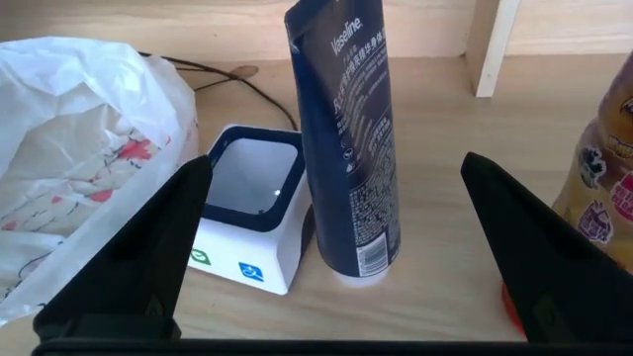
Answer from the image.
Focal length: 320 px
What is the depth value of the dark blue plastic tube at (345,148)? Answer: I'd say 13.5 centimetres.
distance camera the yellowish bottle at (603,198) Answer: That's 12.6 centimetres.
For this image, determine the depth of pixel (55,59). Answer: Close to 37.9 centimetres.
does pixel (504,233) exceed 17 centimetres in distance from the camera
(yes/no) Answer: No.
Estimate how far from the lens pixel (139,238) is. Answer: Looks like 8.0 centimetres.
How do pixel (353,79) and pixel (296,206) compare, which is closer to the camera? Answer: The nearer one is pixel (353,79).
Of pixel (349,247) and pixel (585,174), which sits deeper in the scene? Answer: Pixel (349,247).
